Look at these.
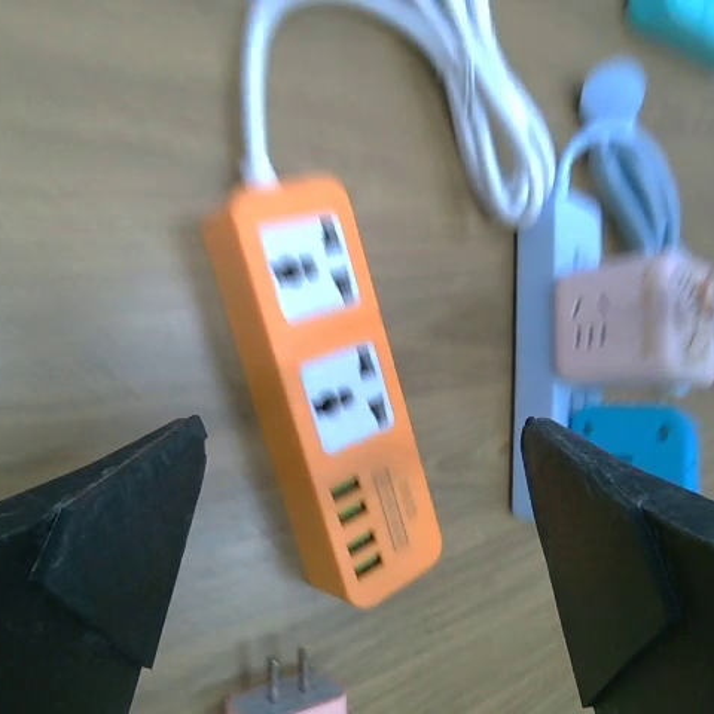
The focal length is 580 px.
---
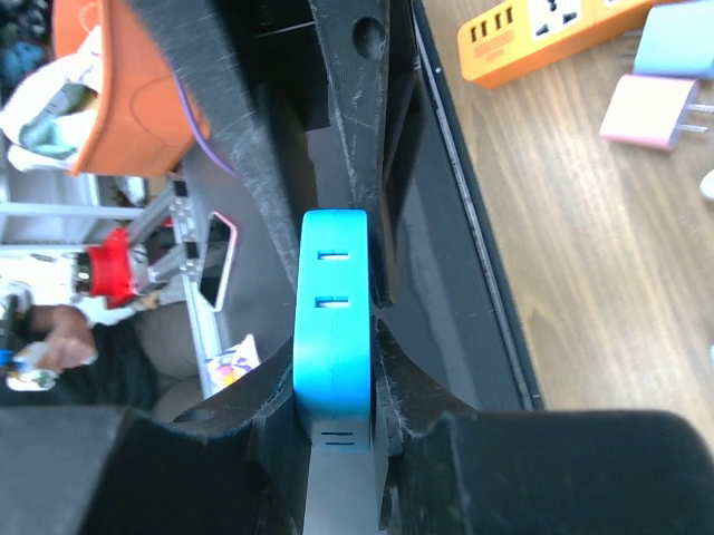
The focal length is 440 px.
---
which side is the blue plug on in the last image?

Right

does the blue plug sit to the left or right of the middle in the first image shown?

Right

